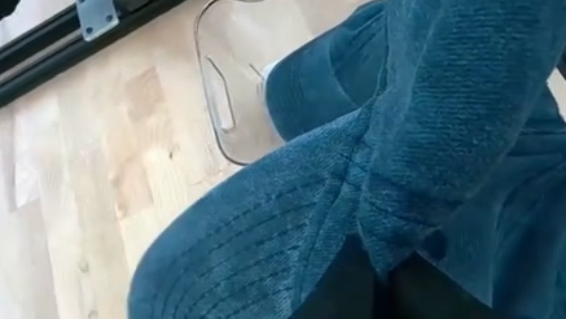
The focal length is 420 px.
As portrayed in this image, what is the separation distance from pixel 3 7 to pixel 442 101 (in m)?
0.209

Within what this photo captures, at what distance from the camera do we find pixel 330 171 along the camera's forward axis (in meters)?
0.119

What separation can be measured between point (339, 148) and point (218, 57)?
42.1cm

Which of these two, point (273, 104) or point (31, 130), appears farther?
point (31, 130)

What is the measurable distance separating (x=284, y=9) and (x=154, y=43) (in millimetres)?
173

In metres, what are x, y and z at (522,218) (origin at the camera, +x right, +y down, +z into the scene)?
(0.070, 0.017, 0.114)

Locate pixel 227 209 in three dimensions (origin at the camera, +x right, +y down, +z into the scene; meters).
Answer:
(-0.018, 0.017, 0.144)

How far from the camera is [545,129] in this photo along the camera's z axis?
0.109 m

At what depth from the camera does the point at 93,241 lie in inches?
19.22

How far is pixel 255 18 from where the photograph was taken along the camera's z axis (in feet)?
1.671

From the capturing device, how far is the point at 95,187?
20.15 inches

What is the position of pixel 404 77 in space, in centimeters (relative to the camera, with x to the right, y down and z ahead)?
(2.7, -1.8, 8.9)

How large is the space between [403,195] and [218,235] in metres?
0.080

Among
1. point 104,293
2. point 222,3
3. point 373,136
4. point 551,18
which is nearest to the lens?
point 551,18

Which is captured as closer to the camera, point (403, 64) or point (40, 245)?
point (403, 64)

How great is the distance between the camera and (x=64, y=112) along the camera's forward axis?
0.568 meters

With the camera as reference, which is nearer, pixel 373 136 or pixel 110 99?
pixel 373 136

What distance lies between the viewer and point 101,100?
0.552 meters

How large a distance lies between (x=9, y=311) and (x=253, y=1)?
1.484 ft

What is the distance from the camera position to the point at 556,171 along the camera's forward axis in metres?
0.113

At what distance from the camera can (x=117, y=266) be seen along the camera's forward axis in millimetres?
466

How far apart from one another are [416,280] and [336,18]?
0.435 m

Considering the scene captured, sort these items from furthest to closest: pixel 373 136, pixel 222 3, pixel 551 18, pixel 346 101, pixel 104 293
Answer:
pixel 222 3
pixel 104 293
pixel 346 101
pixel 373 136
pixel 551 18
